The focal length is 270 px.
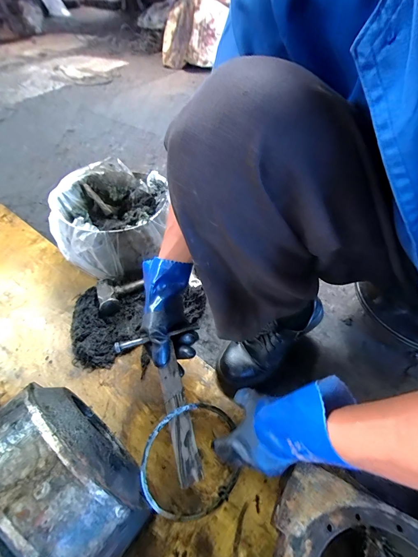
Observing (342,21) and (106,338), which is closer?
(342,21)

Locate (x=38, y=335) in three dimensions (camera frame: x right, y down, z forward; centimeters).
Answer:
(-42.0, 14.0, 65.6)

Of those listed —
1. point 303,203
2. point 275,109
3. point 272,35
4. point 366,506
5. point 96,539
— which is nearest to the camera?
point 275,109

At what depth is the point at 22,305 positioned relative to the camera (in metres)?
0.729

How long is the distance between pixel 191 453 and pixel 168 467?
0.091 m

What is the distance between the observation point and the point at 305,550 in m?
0.328

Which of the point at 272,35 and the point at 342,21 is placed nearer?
the point at 342,21

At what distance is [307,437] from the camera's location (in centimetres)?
30.0

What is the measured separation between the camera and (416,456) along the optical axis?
20.2cm

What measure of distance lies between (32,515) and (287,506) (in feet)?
0.992

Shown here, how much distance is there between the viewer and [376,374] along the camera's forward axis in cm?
57.1

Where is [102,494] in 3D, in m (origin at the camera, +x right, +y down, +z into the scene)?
(-0.112, 0.227, 0.280)

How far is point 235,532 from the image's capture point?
416 millimetres

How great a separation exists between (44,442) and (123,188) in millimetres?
726

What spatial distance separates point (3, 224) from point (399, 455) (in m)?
1.265

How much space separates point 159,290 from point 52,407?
0.233 m

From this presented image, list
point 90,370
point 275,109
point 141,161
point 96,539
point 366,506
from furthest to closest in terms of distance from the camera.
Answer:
point 141,161, point 90,370, point 366,506, point 96,539, point 275,109

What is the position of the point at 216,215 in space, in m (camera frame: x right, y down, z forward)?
(0.005, -0.045, 0.191)

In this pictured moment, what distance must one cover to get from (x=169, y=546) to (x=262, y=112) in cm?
57.2

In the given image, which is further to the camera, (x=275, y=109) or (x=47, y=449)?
(x=47, y=449)

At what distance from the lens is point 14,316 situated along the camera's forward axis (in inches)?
27.50

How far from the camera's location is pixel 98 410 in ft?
1.762

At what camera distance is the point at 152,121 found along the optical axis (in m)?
1.657
